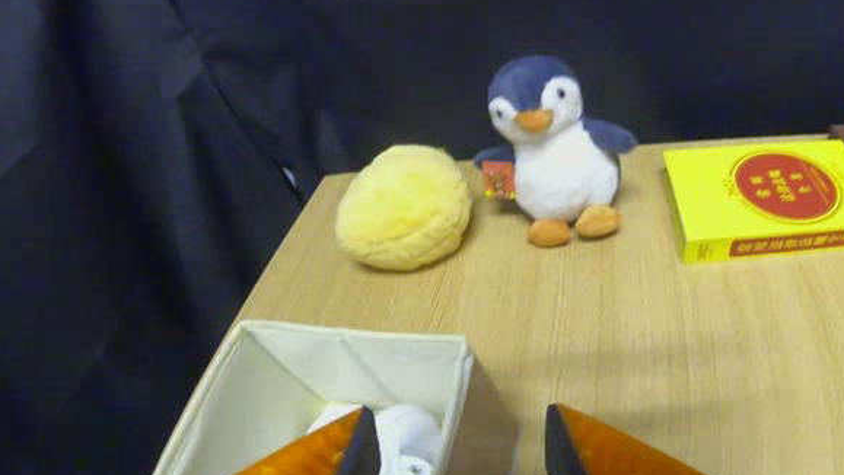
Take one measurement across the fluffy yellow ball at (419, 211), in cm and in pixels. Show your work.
Physical size ≈ 14.8 cm
Edges: (344, 194), (469, 223)
Size in pixels = √((469 - 344)² + (223 - 194)²) = 128 px
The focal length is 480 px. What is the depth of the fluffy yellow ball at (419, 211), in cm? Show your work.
Depth = focal length · physical size / size in pixels = 480 · 14.8 / 128 = 55.5 cm
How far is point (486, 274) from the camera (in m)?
0.54
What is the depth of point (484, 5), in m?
0.66
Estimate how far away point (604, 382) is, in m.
0.39
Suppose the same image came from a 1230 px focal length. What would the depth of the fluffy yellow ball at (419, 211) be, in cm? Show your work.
Depth = focal length · physical size / size in pixels = 1230 · 14.8 / 128 = 142.2 cm
